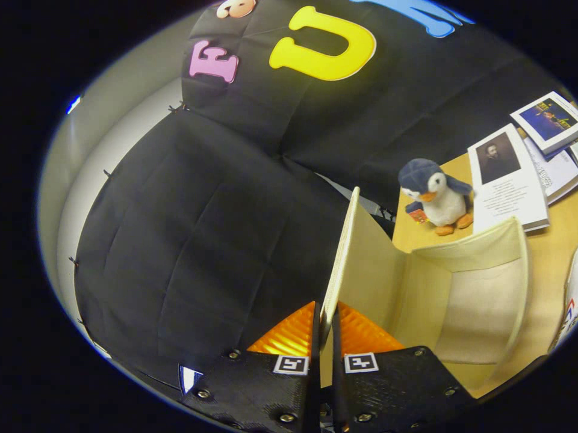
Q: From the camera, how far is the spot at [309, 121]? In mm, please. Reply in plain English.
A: The spot at [309, 121] has a depth from the camera of 721 mm.
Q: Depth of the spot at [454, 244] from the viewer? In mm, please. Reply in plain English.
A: The distance from the camera to the spot at [454, 244] is 209 mm.
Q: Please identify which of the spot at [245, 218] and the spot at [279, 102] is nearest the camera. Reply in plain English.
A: Of the spot at [245, 218] and the spot at [279, 102], the shallower in depth is the spot at [279, 102].
